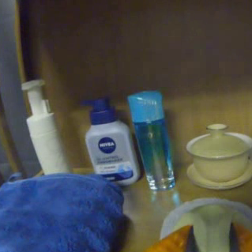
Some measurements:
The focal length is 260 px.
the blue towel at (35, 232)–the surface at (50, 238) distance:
1.6cm
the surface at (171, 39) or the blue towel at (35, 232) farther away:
The surface at (171, 39)
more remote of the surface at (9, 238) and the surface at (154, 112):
The surface at (154, 112)
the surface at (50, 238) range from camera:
18.2cm
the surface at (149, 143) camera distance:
30.0cm
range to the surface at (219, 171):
26.8cm
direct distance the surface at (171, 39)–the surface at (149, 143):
16.9cm
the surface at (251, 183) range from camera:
28.0cm
